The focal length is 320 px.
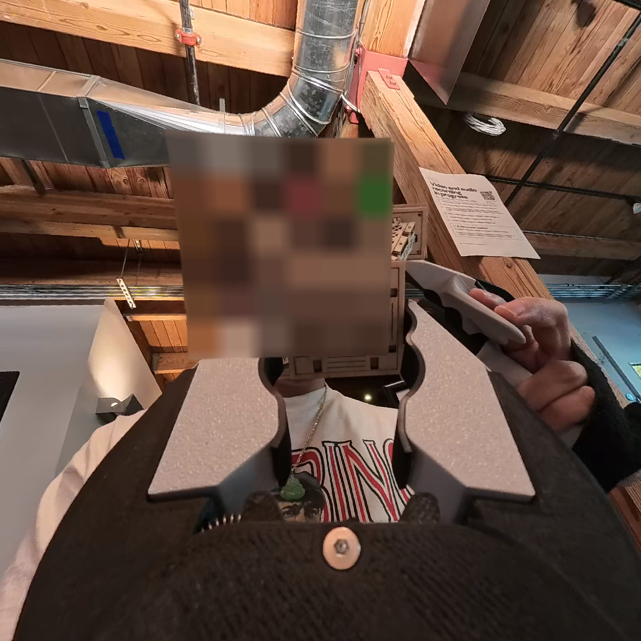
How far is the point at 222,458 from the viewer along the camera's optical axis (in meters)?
0.068

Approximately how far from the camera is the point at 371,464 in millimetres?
366

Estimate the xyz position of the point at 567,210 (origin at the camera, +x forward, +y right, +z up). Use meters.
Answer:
(3.390, 2.784, 1.225)

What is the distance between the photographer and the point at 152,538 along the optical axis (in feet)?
0.181

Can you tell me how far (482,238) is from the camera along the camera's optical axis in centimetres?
93.2

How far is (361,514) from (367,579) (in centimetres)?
32.0

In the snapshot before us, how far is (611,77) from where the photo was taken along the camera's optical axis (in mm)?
2383

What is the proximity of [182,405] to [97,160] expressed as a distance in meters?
2.128

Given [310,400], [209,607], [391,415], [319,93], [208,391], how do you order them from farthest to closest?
[319,93] → [391,415] → [310,400] → [208,391] → [209,607]

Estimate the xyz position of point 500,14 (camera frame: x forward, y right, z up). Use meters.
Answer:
(2.044, 1.192, 1.993)

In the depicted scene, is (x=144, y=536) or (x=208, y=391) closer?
(x=144, y=536)

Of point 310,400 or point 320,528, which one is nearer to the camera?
point 320,528

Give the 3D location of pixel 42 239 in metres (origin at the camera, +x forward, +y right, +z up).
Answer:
(2.932, -2.376, 0.691)

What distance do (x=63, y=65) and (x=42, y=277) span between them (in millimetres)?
1734

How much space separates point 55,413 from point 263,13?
9.543 feet

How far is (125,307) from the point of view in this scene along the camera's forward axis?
3451 mm

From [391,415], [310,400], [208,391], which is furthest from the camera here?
[391,415]

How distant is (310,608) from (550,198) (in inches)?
166.76

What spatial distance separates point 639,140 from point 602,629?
157.05 inches

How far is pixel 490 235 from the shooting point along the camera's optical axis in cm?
94.5

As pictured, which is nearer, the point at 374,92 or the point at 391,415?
the point at 391,415

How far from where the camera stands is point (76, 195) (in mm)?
2589

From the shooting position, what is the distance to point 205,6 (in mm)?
1895
